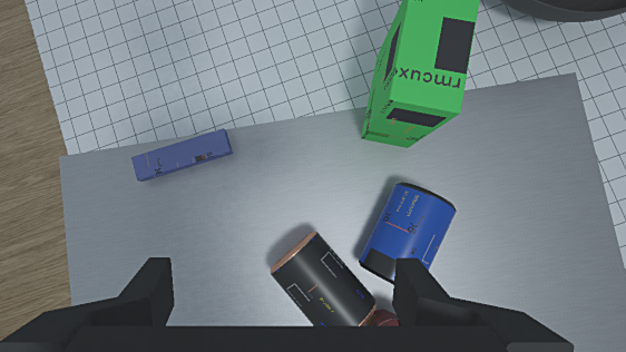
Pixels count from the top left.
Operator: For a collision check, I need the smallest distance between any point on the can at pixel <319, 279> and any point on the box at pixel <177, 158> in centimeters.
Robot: 14.2 cm
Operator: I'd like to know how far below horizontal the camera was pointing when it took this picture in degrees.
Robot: 84°
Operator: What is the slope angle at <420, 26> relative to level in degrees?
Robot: 0°
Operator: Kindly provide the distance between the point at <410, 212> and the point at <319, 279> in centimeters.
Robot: 12.4 cm
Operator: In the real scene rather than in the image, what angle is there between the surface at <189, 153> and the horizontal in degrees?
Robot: 0°
